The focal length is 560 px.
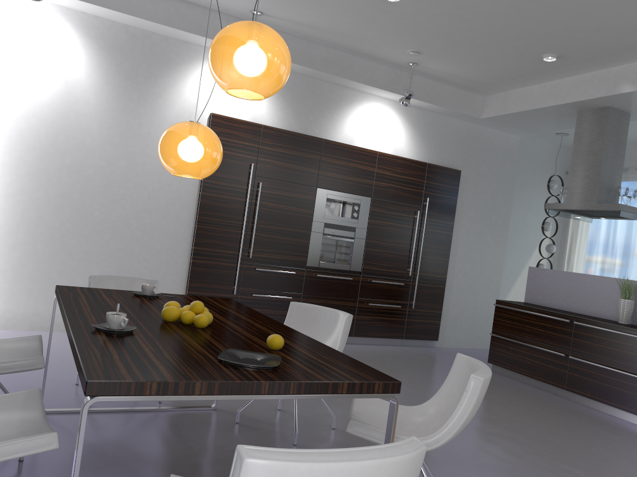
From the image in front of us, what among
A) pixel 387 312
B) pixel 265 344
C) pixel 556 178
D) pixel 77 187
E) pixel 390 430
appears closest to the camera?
pixel 390 430

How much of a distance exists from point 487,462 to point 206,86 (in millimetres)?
4647

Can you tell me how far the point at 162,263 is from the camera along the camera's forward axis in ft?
19.9

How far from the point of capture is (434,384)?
5586mm

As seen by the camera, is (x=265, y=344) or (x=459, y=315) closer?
(x=265, y=344)

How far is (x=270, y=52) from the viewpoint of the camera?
2.28 m

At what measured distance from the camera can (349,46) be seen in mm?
6356

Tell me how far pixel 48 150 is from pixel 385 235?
4040 mm

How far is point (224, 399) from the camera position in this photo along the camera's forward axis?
1.81 m

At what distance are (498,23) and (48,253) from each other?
4861mm

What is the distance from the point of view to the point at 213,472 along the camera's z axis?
115 inches

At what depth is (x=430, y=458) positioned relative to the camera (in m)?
3.55

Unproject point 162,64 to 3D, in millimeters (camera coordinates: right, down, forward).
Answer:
(-1650, -1845, 5930)

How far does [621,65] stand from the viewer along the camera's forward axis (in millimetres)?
5826

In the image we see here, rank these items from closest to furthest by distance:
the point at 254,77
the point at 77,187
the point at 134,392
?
the point at 134,392
the point at 254,77
the point at 77,187

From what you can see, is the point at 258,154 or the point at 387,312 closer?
the point at 258,154

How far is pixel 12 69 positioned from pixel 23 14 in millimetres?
533

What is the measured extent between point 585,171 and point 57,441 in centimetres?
622

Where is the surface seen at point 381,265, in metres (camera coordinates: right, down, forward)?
(0.82, 0.36, 7.29)

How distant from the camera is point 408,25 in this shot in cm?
554

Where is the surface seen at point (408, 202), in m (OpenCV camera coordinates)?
(1.19, -0.47, 7.42)

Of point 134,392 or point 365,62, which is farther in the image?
point 365,62

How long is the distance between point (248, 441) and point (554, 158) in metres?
8.45
